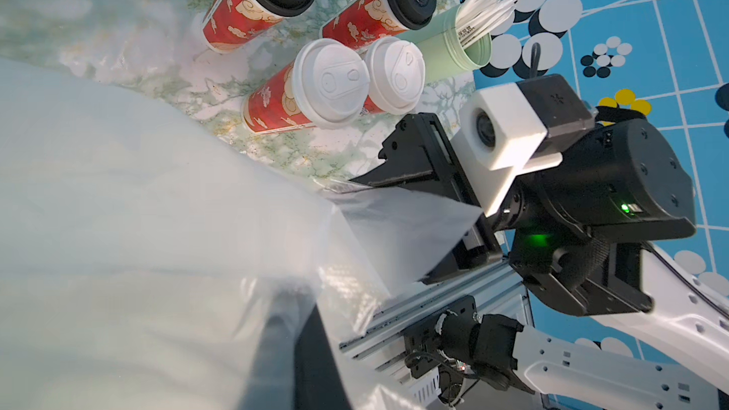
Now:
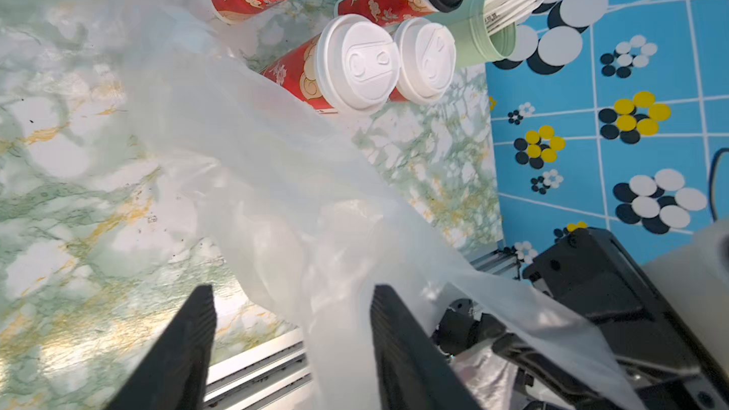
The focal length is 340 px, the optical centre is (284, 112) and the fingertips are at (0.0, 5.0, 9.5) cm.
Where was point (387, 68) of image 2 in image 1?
[357, 84]
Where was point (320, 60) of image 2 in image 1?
[296, 81]
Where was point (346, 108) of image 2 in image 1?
[323, 121]
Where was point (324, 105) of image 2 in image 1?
[304, 120]
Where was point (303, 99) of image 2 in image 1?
[285, 116]
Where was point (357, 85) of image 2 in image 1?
[331, 100]
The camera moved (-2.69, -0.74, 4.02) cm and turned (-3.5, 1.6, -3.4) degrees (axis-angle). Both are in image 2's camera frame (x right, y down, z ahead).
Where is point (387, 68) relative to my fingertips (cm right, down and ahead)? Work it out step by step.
In image 1: (357, 84)
Lens distortion: small
Without the rotation = (357, 84) rotated by (3.5, -1.6, 3.4) degrees = (350, 67)
Parallax in x = 350 - 387 = -37 px
Pixels from centre = 350 - 284 = 66 px
Depth = (focal length × move right - pixels from centre × move ahead) / parallax = (340 × (-2.69) - 66 × 4.02) / (-37) = (-914.6 - 265.32) / (-37) = -1179.92 / (-37) = 31.9 cm
Right of the camera ≈ 9.6 cm
Down from the camera ≈ -3.8 cm
Offset = (right, down, depth) - fingertips = (9.6, -3.8, 31.9) - (0.0, 5.0, 9.5) = (9.6, -8.8, 22.4) cm
Between the fingers? no
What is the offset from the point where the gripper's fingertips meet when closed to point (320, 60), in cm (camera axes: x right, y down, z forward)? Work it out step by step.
In image 1: (296, 81)
Lens distortion: small
Without the rotation = (296, 81) rotated by (3.5, -1.6, 3.4) degrees = (289, 60)
Parallax in x = 289 - 320 = -31 px
Pixels from centre = 289 - 284 = 5 px
Depth = (focal length × move right - pixels from centre × move ahead) / parallax = (340 × (-2.69) - 5 × 4.02) / (-31) = (-914.6 - 20.1) / (-31) = -934.7 / (-31) = 30.2 cm
Right of the camera ≈ 3.2 cm
Down from the camera ≈ -4.4 cm
Offset = (right, down, depth) - fingertips = (3.2, -4.4, 30.2) - (0.0, 5.0, 9.5) = (3.2, -9.4, 20.7) cm
Between the fingers? no
